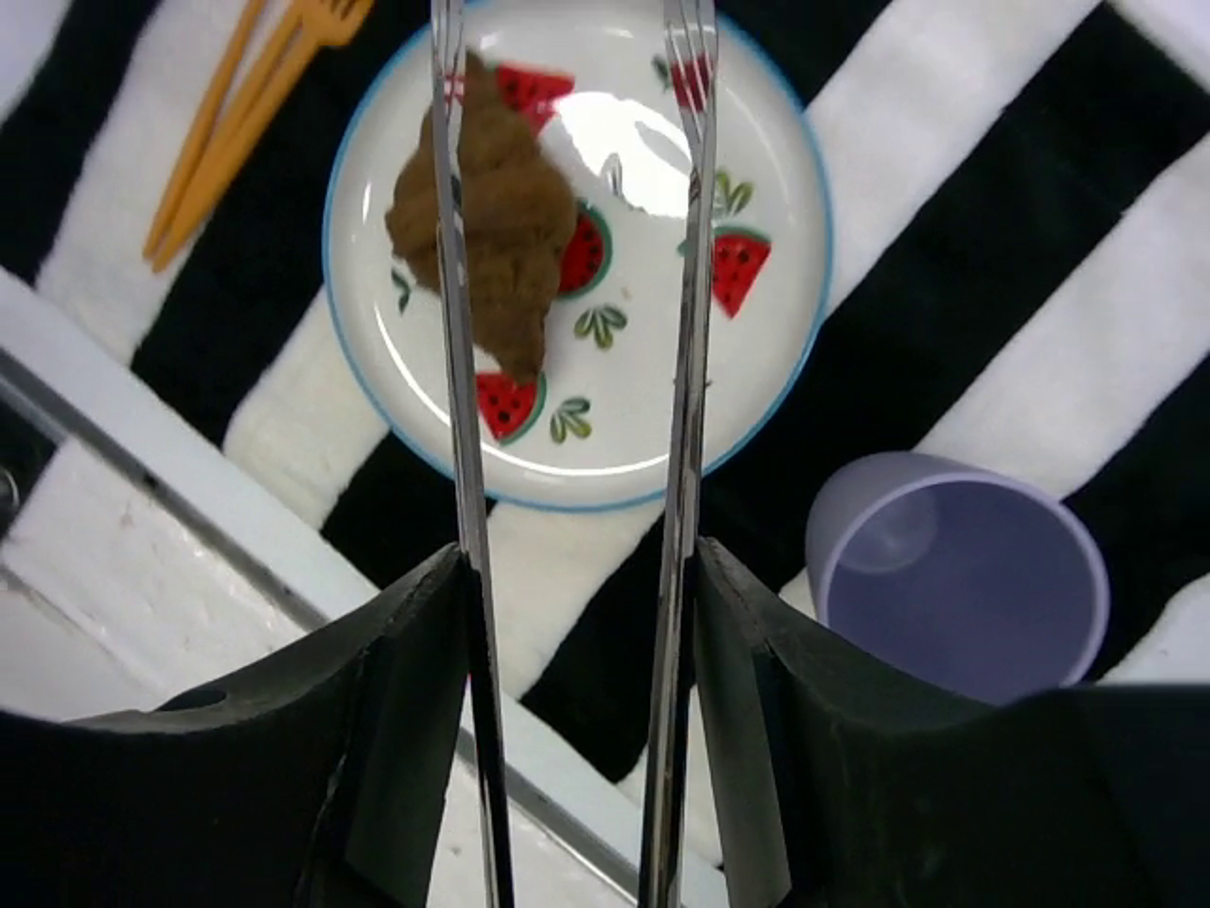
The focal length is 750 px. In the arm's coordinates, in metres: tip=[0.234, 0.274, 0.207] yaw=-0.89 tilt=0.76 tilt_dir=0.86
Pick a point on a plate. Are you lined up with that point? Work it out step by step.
Plate: at (577, 439)
Going straight down, the gripper lands at: (663, 456)
Offset right in the image ≈ -0.036 m
Offset up in the image ≈ 0.007 m
Image right, in the arm's axes = (cos(yaw), sin(yaw)) = (cos(-0.89), sin(-0.89)) = (0.629, -0.777)
Image up, in the arm's axes = (-sin(yaw), cos(yaw)) = (0.777, 0.629)
Move = offset right · image right + offset up · image up = -0.036 · (0.629, -0.777) + 0.007 · (0.777, 0.629) = (-0.017, 0.032) m
Target = tip + move = (0.234, 0.274) + (-0.017, 0.032) = (0.217, 0.306) m
Length of the move = √((-0.017)² + 0.032²) = 0.036 m
Lined up (within 0.02 m)? 0.036 ≥ 0.02, so no
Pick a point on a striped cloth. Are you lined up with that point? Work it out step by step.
Striped cloth: at (1018, 150)
Going straight down, the gripper lands at: (663, 456)
Offset right in the image ≈ 0.131 m
Offset up in the image ≈ 0.114 m
Image right, in the arm's axes = (cos(yaw), sin(yaw)) = (cos(-0.89), sin(-0.89)) = (0.629, -0.777)
Image up, in the arm's axes = (-sin(yaw), cos(yaw)) = (0.777, 0.629)
Move = offset right · image right + offset up · image up = 0.131 · (0.629, -0.777) + 0.114 · (0.777, 0.629) = (0.171, -0.030) m
Target = tip + move = (0.234, 0.274) + (0.171, -0.030) = (0.405, 0.244) m
Length of the move = √(0.171² + (-0.030)²) = 0.174 m
Lined up (within 0.02 m)? 0.174 ≥ 0.02, so no
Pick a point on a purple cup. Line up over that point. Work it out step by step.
Purple cup: at (948, 568)
Going straight down, the gripper lands at: (663, 456)
Offset right in the image ≈ 0.111 m
Offset up in the image ≈ -0.041 m
Image right, in the arm's axes = (cos(yaw), sin(yaw)) = (cos(-0.89), sin(-0.89)) = (0.629, -0.777)
Image up, in the arm's axes = (-sin(yaw), cos(yaw)) = (0.777, 0.629)
Move = offset right · image right + offset up · image up = 0.111 · (0.629, -0.777) + (-0.041) · (0.777, 0.629) = (0.038, -0.112) m
Target = tip + move = (0.234, 0.274) + (0.038, -0.112) = (0.272, 0.162) m
Length of the move = √(0.038² + (-0.112)²) = 0.118 m
Already lined up (within 0.02 m)? 0.118 ≥ 0.02, so no
